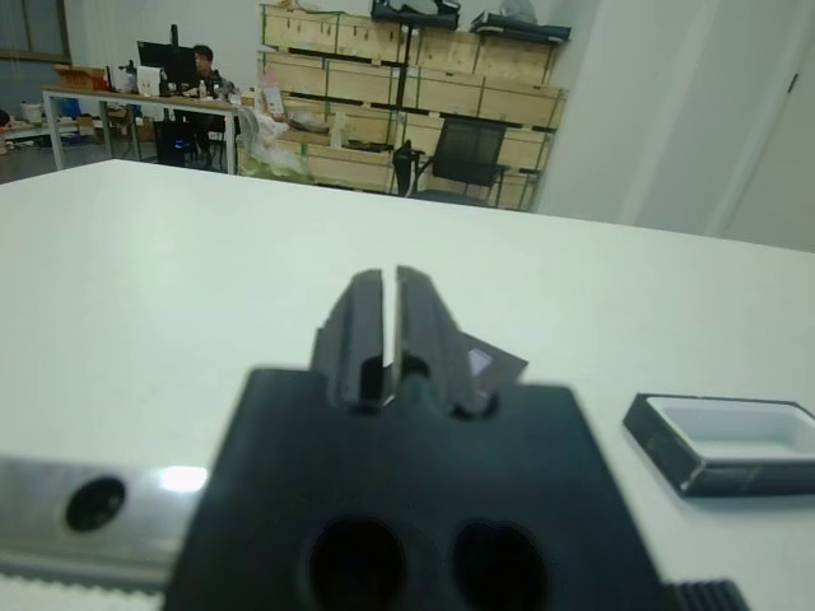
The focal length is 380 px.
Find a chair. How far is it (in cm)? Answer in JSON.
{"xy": [466, 159], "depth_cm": 214.2}
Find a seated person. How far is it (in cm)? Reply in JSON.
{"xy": [201, 64], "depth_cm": 322.7}
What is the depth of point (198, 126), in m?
3.303
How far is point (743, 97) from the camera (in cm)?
171.6
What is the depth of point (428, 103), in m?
2.273
